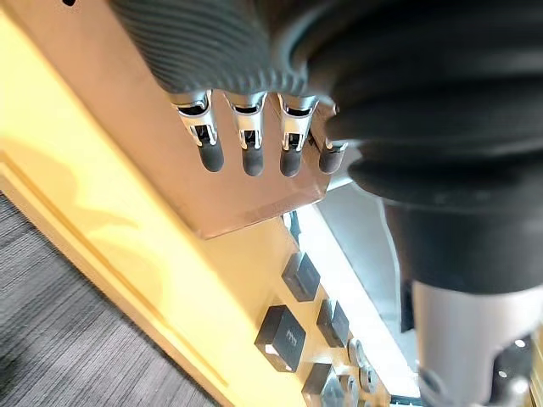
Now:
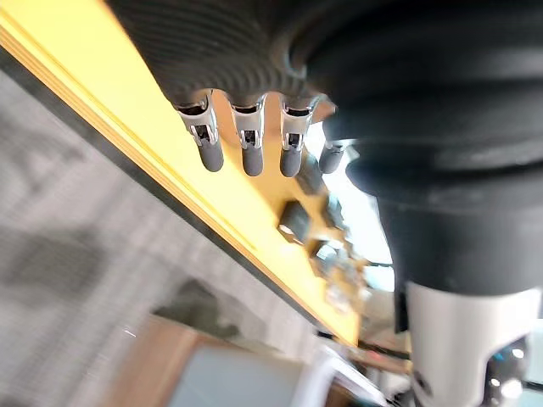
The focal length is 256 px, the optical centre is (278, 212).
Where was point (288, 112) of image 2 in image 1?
on the gripper
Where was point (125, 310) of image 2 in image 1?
out of view
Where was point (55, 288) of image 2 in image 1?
out of view
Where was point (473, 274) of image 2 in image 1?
on the gripper
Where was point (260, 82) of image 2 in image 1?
on the gripper
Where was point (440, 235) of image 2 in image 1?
on the gripper
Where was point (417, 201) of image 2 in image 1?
on the gripper
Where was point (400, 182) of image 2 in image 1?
on the gripper
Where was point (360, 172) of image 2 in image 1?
on the gripper
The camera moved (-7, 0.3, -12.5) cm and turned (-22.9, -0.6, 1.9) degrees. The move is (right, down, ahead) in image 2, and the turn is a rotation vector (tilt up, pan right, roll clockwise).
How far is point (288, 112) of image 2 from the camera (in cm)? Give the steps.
Match in image 1: it moves with the camera, so can't triangulate
Depth ≈ 12.2 cm
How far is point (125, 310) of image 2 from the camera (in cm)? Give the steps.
Match in image 1: out of view, so can't triangulate
Depth ≈ 58.1 cm
